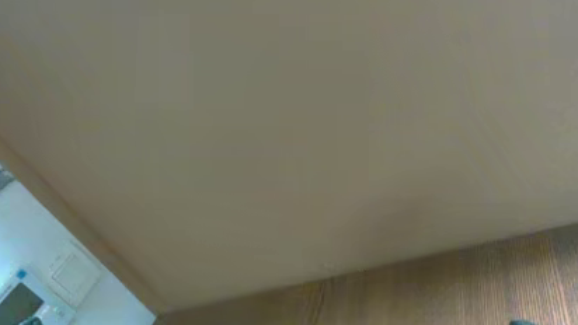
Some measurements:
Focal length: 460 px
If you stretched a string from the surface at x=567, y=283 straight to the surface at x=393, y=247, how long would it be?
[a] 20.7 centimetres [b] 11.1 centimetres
a
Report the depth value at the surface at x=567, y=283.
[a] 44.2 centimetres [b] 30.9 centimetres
a
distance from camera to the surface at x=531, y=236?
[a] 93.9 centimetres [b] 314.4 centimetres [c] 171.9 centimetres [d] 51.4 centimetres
d
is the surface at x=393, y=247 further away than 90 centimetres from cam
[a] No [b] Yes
a
